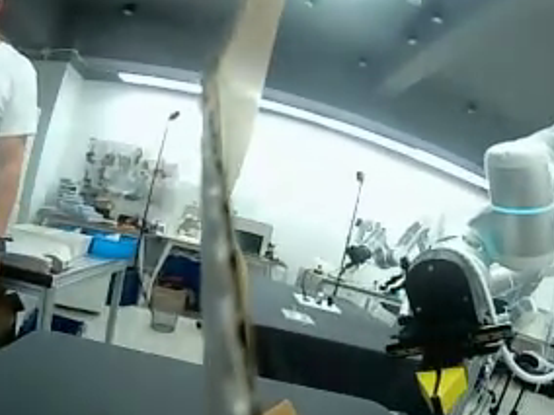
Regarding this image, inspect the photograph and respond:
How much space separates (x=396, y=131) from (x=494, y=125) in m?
1.473

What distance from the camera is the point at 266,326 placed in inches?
45.27

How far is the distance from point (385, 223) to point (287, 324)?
370.1 centimetres

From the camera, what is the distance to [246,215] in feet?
14.744

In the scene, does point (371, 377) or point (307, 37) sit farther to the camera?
point (307, 37)

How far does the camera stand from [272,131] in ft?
15.243

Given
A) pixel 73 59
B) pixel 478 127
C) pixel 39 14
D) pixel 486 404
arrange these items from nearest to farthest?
pixel 486 404 < pixel 39 14 < pixel 73 59 < pixel 478 127

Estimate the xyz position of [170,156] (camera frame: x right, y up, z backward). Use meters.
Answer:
(-1.164, 0.598, -4.502)

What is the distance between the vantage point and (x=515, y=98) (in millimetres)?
3920

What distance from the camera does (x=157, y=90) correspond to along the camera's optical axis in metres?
4.603

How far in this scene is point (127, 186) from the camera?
4.410 meters

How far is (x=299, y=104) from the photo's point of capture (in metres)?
4.510

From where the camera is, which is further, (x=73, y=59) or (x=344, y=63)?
(x=344, y=63)

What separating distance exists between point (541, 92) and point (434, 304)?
435.6cm

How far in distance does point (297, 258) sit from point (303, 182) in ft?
2.802

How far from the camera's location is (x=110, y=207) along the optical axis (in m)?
4.329

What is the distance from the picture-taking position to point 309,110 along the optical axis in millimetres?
4544

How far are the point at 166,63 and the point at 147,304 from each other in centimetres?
266.6

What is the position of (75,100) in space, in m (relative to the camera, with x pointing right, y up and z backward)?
(-2.280, 1.387, -4.336)

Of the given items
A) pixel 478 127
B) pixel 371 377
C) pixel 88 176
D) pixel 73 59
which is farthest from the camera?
pixel 478 127

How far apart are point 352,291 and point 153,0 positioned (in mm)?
3638

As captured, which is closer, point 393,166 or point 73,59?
point 73,59

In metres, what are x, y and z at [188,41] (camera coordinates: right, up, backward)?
(-0.919, 1.932, -4.343)
